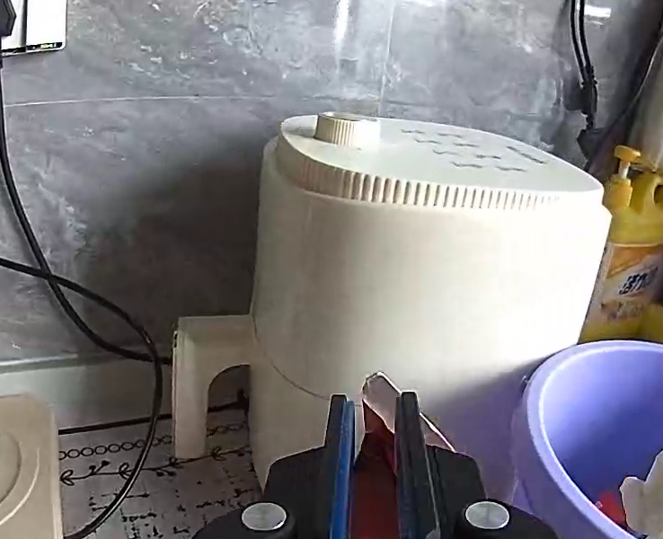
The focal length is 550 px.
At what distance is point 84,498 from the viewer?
35.8 centimetres

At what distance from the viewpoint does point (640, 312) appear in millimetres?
618

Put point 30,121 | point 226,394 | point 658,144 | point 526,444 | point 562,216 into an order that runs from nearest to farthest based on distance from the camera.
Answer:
point 526,444 → point 562,216 → point 30,121 → point 226,394 → point 658,144

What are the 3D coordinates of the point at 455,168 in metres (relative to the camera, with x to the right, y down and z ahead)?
(0.066, -0.054, 0.286)

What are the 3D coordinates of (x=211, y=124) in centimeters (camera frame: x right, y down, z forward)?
(-9.3, -11.1, 40.9)

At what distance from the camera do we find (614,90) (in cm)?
55.5

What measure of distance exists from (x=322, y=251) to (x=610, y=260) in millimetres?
435

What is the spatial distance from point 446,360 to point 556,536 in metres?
0.21

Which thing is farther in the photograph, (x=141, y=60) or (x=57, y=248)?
(x=57, y=248)

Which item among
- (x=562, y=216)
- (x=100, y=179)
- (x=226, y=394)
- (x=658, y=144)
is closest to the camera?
(x=562, y=216)

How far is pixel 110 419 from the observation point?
0.44 m

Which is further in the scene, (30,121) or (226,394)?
(226,394)

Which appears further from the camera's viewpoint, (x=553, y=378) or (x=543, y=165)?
(x=543, y=165)

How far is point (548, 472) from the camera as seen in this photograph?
0.667 ft

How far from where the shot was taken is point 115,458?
402 millimetres

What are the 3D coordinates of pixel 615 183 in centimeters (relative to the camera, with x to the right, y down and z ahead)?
(31.1, -9.6, 54.6)

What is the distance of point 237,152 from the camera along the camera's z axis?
1.400ft

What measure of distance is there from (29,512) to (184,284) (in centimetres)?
22.6

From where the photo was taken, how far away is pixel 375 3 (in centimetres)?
41.8

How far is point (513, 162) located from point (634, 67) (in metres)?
0.39

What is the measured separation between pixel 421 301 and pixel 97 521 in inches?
10.64

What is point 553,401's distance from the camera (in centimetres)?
27.7

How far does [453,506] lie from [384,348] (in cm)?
19.1
